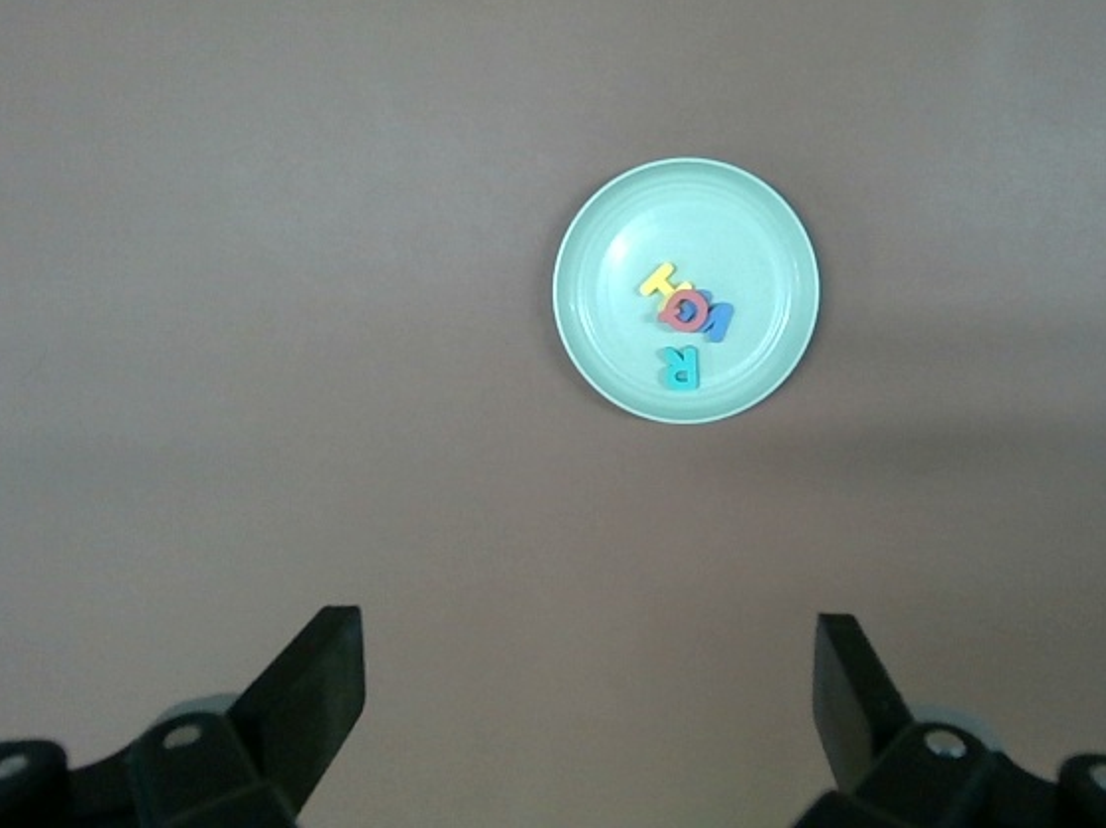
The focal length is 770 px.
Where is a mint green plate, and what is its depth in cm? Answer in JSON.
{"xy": [700, 214], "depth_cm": 58.8}
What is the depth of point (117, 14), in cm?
58.2
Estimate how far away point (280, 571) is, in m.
0.641
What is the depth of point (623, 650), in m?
0.646
